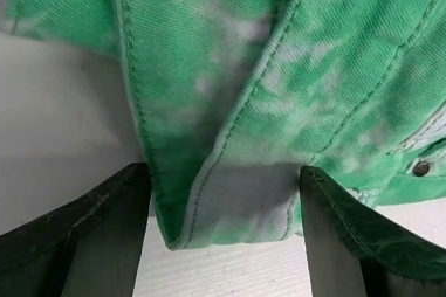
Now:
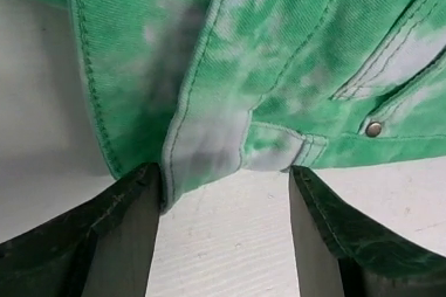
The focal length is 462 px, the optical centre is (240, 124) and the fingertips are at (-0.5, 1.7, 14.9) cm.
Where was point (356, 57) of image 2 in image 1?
[420, 115]
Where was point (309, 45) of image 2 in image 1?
[369, 103]
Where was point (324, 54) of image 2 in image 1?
[385, 112]
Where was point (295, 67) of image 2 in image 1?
[353, 125]
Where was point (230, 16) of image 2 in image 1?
[280, 71]
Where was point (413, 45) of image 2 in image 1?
out of view
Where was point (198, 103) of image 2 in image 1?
[236, 149]
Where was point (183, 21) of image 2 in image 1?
[237, 76]
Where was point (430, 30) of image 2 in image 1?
out of view
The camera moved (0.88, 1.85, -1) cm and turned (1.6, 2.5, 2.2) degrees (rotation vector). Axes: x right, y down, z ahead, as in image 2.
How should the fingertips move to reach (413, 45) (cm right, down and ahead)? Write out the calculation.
Same point in image 1: out of view, so can't triangulate
Depth by eye ≈ 16.2 cm
Right of the camera = (x − centre x) × depth / focal length = (413 − 240) × 16.2 / 462 = 6.1 cm
Down from the camera = (y − centre y) × depth / focal length = (45 − 124) × 16.2 / 462 = -2.8 cm
From the fingertips = (right, down, depth) − fingertips = (6.1, -2.8, 16.2) − (-0.5, 1.7, 14.9) = (6.6, -4.5, 1.3) cm
Would the fingertips close on that exact spot? no
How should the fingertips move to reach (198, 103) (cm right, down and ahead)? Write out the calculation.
Same point in image 1: (236, 149)
Lens distortion: small
Without the rotation = (236, 149) rotated by (-1.6, -2.5, -2.2) degrees = (217, 163)
Shift in y = 163 − 103 = 60 px
Pixels from centre = 163 − 124 = 39 px
Depth = (focal length × move down − pixels from centre × move ahead) / shift = (462 × 1.85 − 39 × (-1)) / 60 = (854.7 − (-39)) / 60 = 893.7 / 60 = 14.9 cm
Right of the camera = (x − centre x) × depth / focal length = (198 − 240) × 14.9 / 462 = -1.4 cm
Down from the camera = (y − centre y) × depth / focal length = (103 − 124) × 14.9 / 462 = -0.7 cm
From the fingertips = (right, down, depth) − fingertips = (-1.4, -0.7, 14.9) − (-0.5, 1.7, 14.9) = (-0.9, -2.4, 0.0) cm
Would the fingertips close on that exact spot? no
